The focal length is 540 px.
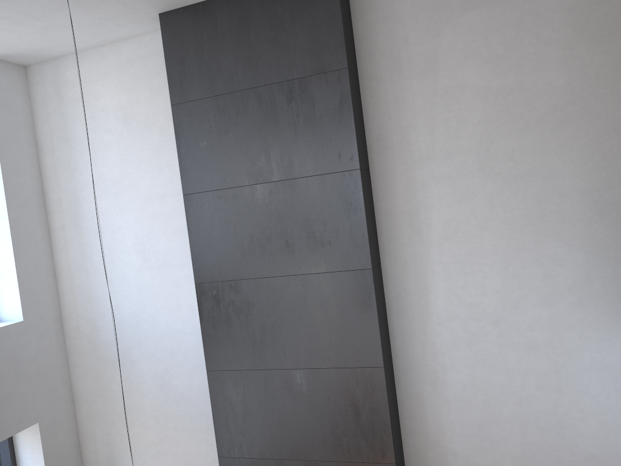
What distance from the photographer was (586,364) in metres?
3.82

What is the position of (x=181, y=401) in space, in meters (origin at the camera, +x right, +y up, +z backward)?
(-1.19, -1.55, -4.95)

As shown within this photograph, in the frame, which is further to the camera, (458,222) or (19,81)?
(19,81)

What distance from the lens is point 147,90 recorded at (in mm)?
4807

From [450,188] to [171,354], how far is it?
2882 mm

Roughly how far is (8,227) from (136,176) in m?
1.23

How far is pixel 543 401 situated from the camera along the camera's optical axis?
12.9 feet

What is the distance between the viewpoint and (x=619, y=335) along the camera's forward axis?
3.74 metres

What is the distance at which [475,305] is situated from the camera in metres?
4.03

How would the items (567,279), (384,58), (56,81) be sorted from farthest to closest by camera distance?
(56,81)
(384,58)
(567,279)

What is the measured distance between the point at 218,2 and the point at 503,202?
2646 millimetres

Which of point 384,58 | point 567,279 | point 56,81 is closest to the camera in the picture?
point 567,279

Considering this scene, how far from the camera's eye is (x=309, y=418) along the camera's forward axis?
4.20 meters

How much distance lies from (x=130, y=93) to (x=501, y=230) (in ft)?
11.2

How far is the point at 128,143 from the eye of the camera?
16.1 feet

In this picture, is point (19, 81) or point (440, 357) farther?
point (19, 81)

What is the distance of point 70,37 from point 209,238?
2144 mm

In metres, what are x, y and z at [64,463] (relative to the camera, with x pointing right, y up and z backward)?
(-2.36, -2.22, -5.17)

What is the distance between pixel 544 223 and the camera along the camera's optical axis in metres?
3.84

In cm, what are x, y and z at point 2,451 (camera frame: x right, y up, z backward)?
(-288, -205, -504)

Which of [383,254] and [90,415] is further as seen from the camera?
[90,415]

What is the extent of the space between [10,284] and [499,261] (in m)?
4.25

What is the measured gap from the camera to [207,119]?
4.28 metres
